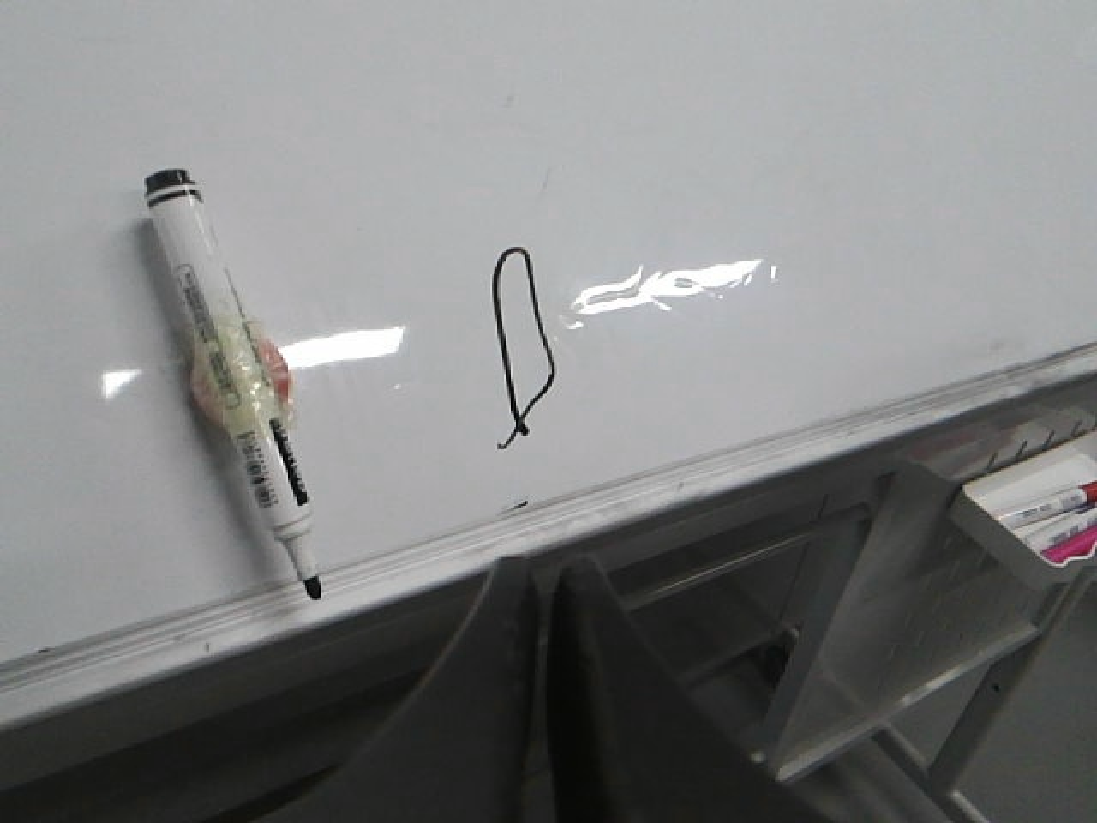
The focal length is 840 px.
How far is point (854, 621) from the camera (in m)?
0.66
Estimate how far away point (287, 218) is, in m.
0.29
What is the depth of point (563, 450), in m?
0.34
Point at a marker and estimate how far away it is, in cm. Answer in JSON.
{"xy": [227, 352], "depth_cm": 25.7}
